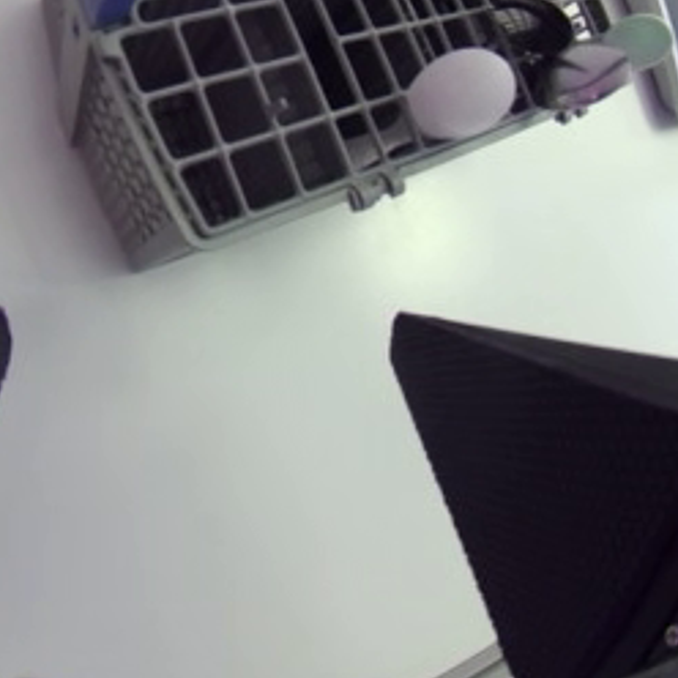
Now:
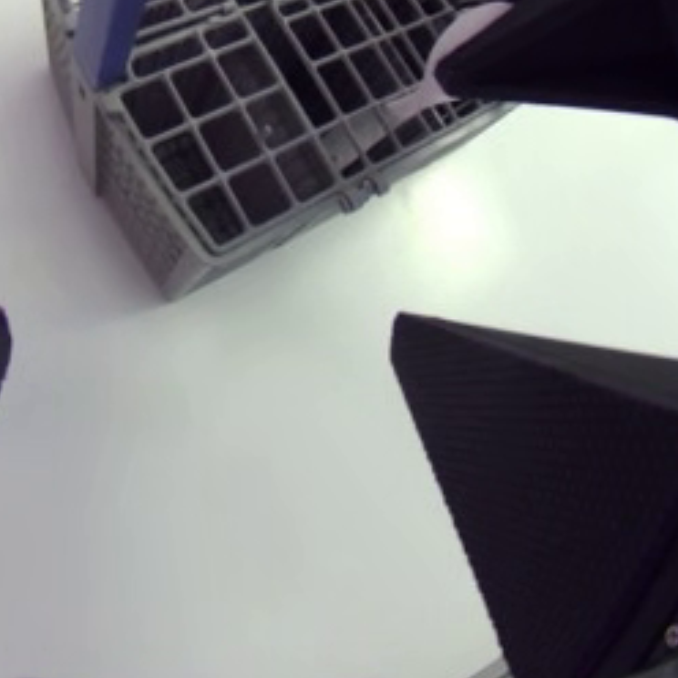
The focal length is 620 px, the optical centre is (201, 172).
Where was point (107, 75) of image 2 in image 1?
[110, 13]
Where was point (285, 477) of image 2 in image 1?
[239, 476]
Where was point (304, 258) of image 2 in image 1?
[289, 245]
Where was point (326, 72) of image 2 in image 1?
[352, 51]
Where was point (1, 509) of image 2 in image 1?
out of view
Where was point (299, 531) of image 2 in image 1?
[246, 534]
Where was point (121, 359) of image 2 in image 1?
[79, 330]
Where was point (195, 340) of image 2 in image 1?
[161, 318]
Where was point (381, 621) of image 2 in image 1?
[317, 635]
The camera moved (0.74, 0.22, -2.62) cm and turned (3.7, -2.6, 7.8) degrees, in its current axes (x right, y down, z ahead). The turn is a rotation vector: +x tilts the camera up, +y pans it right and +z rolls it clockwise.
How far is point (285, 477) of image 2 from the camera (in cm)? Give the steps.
In image 1: (239, 476)
Lens distortion: too large to triangulate
Depth by eye ~ 27.2 cm
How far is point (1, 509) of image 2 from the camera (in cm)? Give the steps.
In image 1: out of view, so can't triangulate
Depth by eye ~ 24.6 cm
